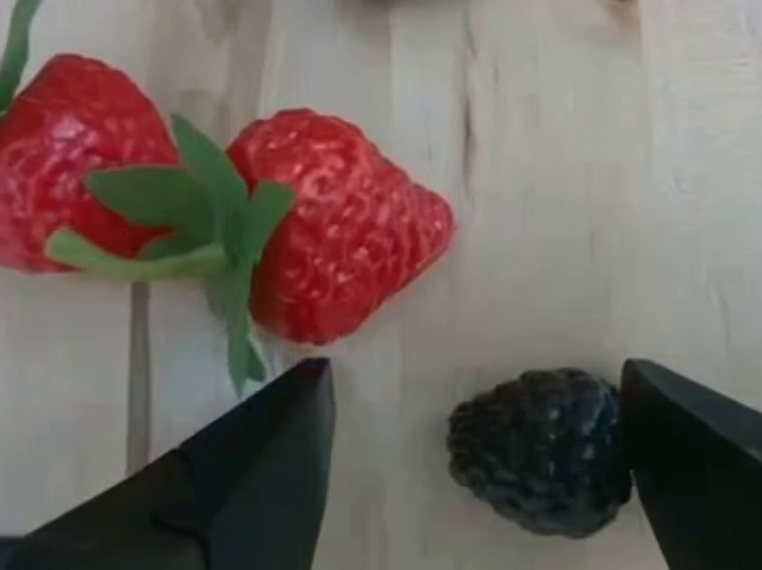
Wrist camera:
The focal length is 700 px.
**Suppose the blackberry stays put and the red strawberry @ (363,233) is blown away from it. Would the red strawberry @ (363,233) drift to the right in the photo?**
no

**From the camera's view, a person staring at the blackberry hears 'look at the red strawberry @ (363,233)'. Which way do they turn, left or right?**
left

